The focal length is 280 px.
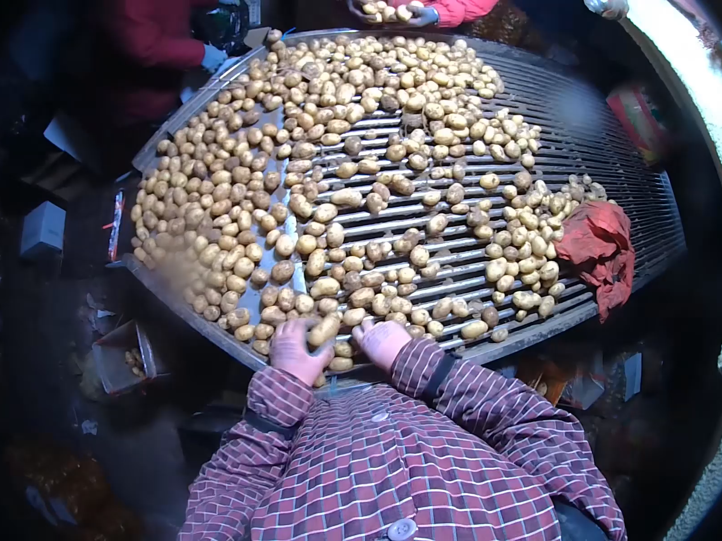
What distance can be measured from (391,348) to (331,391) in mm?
151

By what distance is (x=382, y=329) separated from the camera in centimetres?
47.2

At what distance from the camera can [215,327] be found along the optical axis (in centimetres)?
49.3

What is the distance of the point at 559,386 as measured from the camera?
2.657ft

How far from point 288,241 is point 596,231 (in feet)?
2.697

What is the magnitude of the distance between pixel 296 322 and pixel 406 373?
0.190 metres

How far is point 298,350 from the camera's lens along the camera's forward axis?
391mm

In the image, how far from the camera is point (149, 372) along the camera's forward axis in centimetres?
60.6

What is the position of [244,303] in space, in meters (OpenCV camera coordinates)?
(-0.244, 0.069, 0.542)

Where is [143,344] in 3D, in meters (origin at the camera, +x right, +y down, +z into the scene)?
(-0.677, 0.233, 0.647)

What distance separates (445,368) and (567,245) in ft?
1.571

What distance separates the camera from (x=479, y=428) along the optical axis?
0.319 metres

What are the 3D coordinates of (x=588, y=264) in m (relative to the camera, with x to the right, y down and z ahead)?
(0.639, -0.012, 0.586)

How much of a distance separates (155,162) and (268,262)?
1.491ft

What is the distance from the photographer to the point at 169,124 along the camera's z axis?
1.769ft

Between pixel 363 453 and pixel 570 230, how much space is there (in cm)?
71.7

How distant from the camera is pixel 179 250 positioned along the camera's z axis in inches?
20.86

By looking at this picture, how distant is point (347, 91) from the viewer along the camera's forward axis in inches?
23.44
